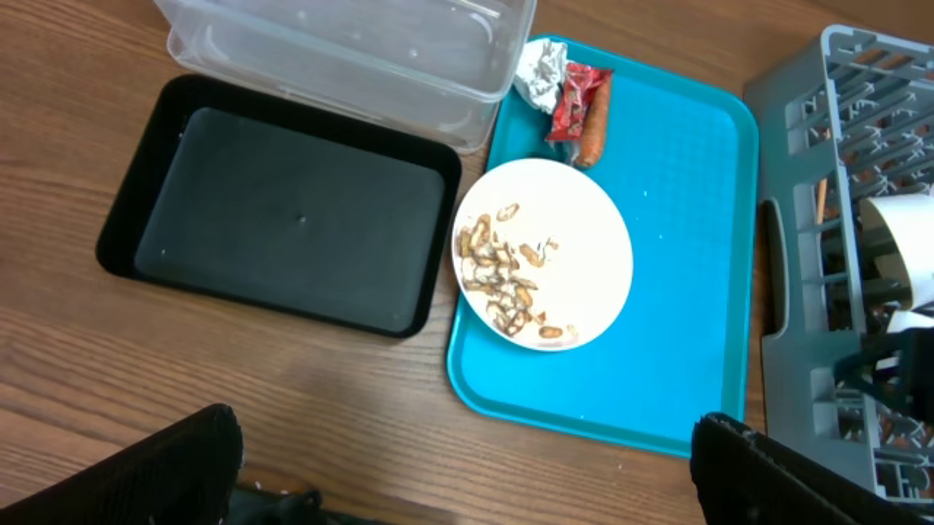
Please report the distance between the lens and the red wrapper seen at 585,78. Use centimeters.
approx. 50.2 centimeters
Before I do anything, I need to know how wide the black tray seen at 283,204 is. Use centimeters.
approx. 18.9 centimeters
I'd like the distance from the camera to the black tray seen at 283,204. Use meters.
approx. 0.441 meters
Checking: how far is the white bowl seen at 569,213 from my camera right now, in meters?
approx. 0.476 meters
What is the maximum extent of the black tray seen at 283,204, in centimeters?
approx. 27.5 centimeters
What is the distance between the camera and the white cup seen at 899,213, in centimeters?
approx. 43.5 centimeters
